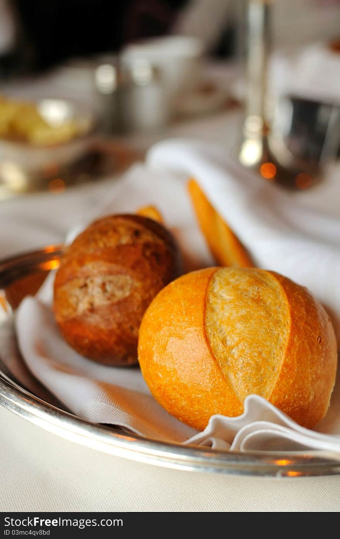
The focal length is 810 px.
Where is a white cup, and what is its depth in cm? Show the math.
Position in the image: (170, 61)
Edge pixels: (128, 45), (200, 73)
Apparent span = sqrt((200 - 128)^2 + (73 - 45)^2) = 77 px
Physical span ≈ 7.6 cm
Distance from the camera = focal length * physical span / apparent span = 810 * 7.6 / 77 = 79.9 cm
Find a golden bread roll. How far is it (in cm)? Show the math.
Position in the image: (112, 284)
Edge pixels: (80, 353), (143, 218)
Apparent span = sqrt((143 - 80)^2 + (353 - 218)^2) = 149 px
Physical span ≈ 7.5 cm
Distance from the camera = focal length * physical span / apparent span = 810 * 7.5 / 149 = 40.8 cm
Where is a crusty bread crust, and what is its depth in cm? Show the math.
Position in the image: (184, 353)
Edge pixels: (170, 284), (198, 428)
Apparent span = sqrt((198 - 170)^2 + (428 - 284)^2) = 147 px
Physical span ≈ 6.5 cm
Distance from the camera = focal length * physical span / apparent span = 810 * 6.5 / 147 = 35.8 cm
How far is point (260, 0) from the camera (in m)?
0.614
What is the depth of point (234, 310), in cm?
36.3
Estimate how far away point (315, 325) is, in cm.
36.3
